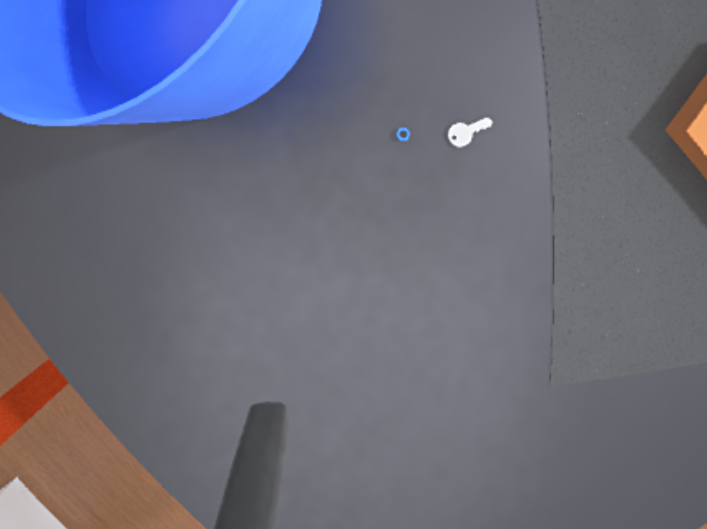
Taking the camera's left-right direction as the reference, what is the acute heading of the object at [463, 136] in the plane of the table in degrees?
35
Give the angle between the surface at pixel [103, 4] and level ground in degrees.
0
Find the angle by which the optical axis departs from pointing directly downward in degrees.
15
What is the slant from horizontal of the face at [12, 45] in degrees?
90
